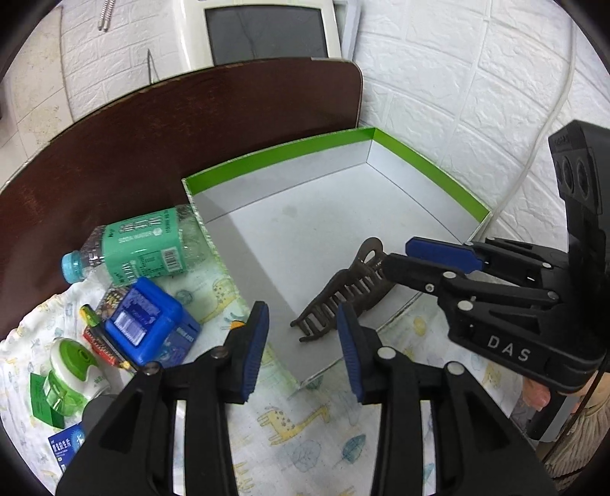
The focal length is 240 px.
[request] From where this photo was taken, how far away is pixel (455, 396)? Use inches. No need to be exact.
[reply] 2 in.
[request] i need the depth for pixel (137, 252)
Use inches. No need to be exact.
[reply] 6 in.
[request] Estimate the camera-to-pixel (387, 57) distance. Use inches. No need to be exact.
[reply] 8 in.
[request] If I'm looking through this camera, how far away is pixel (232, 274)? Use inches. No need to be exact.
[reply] 8 in.
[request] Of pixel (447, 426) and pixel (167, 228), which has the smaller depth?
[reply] Pixel (447, 426).
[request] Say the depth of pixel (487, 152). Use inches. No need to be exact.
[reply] 7 in.
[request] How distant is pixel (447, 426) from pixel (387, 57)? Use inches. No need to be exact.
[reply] 14 in.
